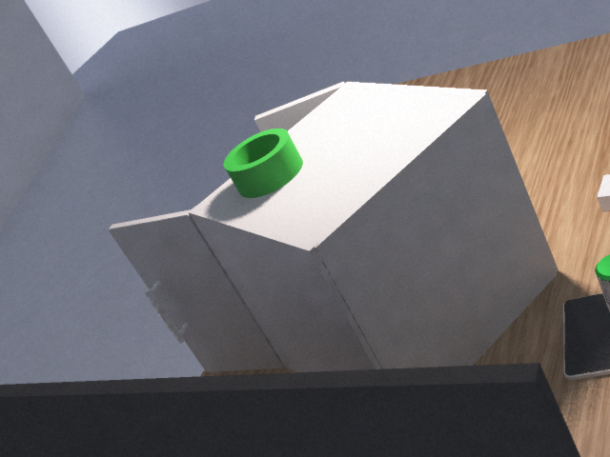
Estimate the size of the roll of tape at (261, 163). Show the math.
Real span ≈ 10.3 cm
Edges: (231, 180), (295, 146)
Apparent span = √((295 − 231)² + (180 − 146)²) = 72 px
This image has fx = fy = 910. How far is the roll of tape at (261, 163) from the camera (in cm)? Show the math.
Distance = focal length × real span ÷ apparent span = 910 × 10.3 ÷ 72 = 130.2 cm
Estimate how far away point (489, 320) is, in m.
1.309
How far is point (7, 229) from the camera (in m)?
4.798
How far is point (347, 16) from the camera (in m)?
5.120
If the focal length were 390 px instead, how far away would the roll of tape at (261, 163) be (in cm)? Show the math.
Distance = focal length × real span ÷ apparent span = 390 × 10.3 ÷ 72 = 55.8 cm
